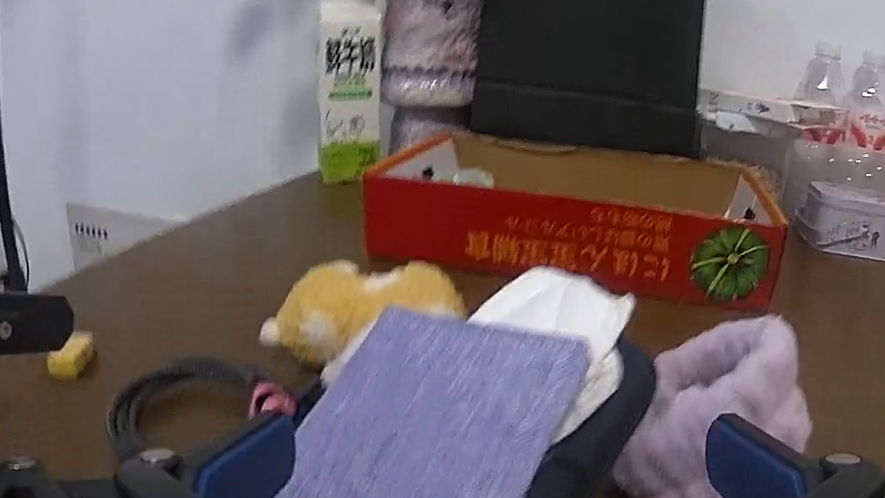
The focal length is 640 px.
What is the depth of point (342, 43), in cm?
69.0
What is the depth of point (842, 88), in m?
0.671
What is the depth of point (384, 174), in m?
0.485
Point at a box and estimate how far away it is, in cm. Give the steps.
Position in the image: (673, 228)
Endpoints: (364, 186), (784, 242)
Span in the image = √((784 − 364)² + (242 − 186)²) = 424 px
True span ≈ 32.4 cm
Distance from the camera = focal length × true span / span in the image = 640 × 32.4 / 424 = 48.9 cm
